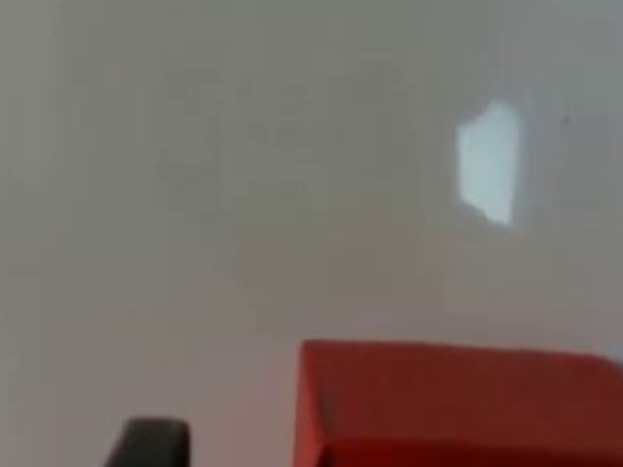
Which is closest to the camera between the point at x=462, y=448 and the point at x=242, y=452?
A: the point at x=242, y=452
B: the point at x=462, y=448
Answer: B
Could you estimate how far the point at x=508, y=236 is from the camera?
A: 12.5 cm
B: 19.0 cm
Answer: B
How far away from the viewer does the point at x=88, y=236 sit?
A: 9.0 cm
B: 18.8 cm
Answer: B
